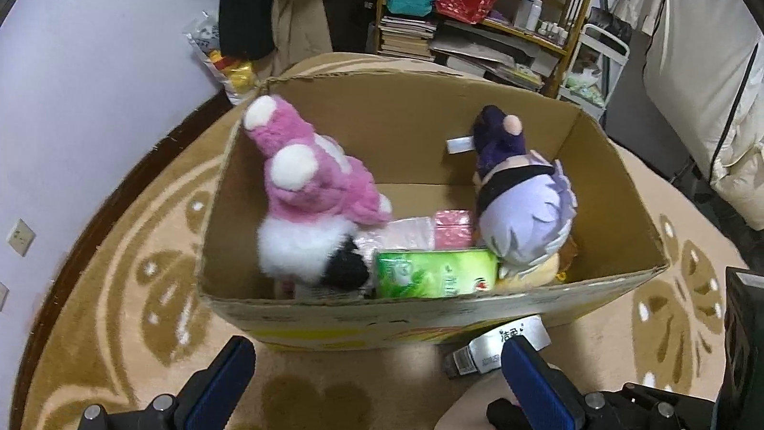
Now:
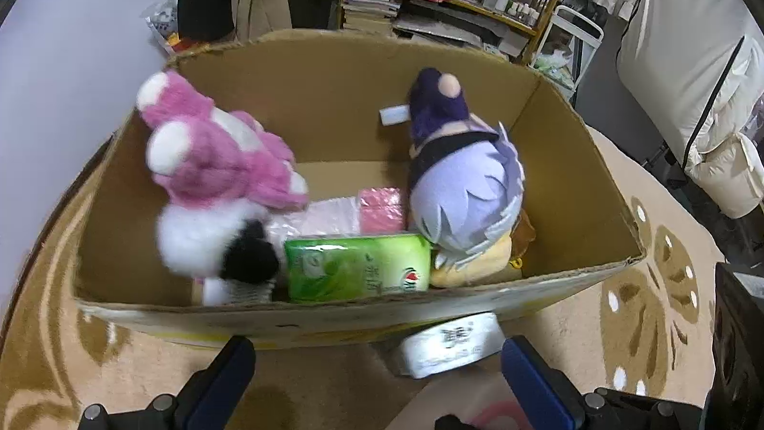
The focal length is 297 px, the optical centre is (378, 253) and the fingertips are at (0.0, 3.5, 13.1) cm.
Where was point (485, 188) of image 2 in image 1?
[545, 212]
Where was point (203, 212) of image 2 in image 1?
[309, 225]
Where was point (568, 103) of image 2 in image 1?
[602, 129]
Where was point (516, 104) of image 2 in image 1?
[560, 134]
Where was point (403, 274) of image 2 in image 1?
[475, 283]
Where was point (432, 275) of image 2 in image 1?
[496, 285]
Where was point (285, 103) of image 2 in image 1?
[366, 130]
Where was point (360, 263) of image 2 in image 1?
[440, 274]
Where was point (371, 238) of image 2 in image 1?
[449, 252]
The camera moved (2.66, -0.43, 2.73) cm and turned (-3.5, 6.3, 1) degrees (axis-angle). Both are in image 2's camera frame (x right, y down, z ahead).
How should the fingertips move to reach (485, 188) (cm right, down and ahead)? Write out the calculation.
Same point in image 1: (545, 212)
Lens distortion: too large to triangulate
Depth by eye ≈ 11.5 cm
Right of the camera ≈ 4.4 cm
Down from the camera ≈ -2.7 cm
Offset = (right, down, depth) − fingertips = (4.4, -2.7, 11.5) − (0.0, 3.5, 13.1) = (4.4, -6.2, -1.6) cm
Between the fingers? no
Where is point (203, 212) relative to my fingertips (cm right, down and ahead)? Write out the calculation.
Same point in image 1: (309, 225)
Lens distortion: too large to triangulate
Depth by eye ≈ 11.6 cm
Right of the camera ≈ -7.9 cm
Down from the camera ≈ -1.9 cm
Offset = (right, down, depth) − fingertips = (-7.9, -1.9, 11.6) − (0.0, 3.5, 13.1) = (-7.9, -5.4, -1.5) cm
Between the fingers? no
